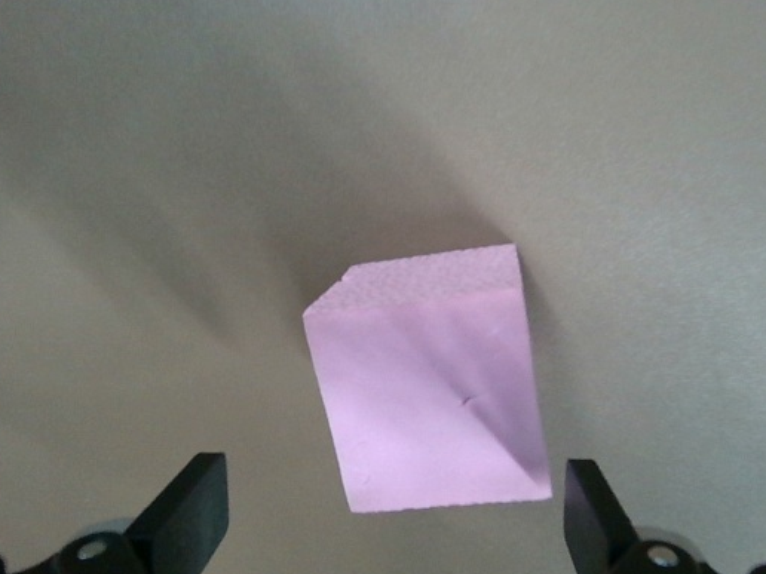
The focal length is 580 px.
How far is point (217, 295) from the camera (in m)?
0.22
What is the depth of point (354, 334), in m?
0.15
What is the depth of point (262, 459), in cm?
23.5
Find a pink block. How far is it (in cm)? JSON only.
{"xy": [420, 344], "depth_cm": 15.1}
